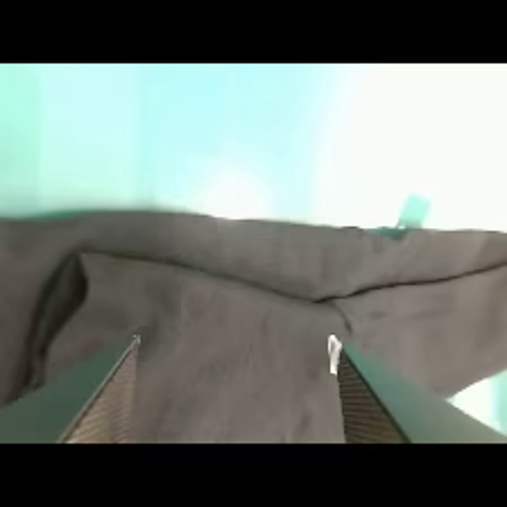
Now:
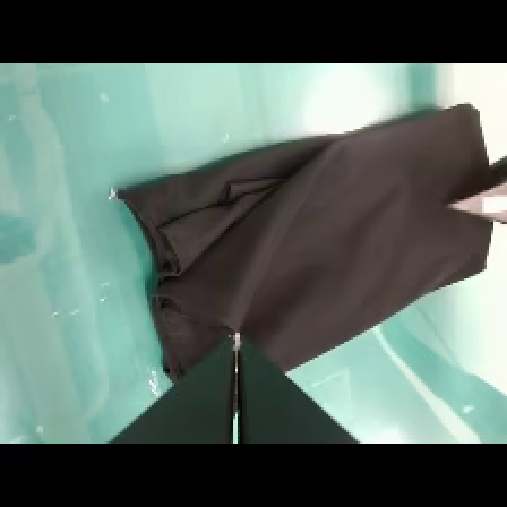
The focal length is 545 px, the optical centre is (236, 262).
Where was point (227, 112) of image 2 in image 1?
[272, 161]
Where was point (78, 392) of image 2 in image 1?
out of view
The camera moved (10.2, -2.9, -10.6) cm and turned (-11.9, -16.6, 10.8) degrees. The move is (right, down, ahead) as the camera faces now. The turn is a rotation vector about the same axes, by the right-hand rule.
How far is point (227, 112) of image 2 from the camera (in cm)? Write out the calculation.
Match in image 1: (272, 161)
Lens distortion: small
Corrected for the turn = (272, 161) rotated by (11.9, 16.6, -10.8) degrees = (412, 5)
Shift in x = 412 − 227 = 185 px
Pixels from centre = 412 − 236 = 176 px
Depth = (focal length × move right − pixels from centre × move ahead) / shift = (545 × 10.2 − 176 × (-10.6)) / 185 = (5559 − (-1865.6)) / 185 = 7424.6 / 185 = 40.1 cm
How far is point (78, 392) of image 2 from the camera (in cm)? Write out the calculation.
Match in image 1: out of view, so can't triangulate
Depth by eye ≈ 38.6 cm
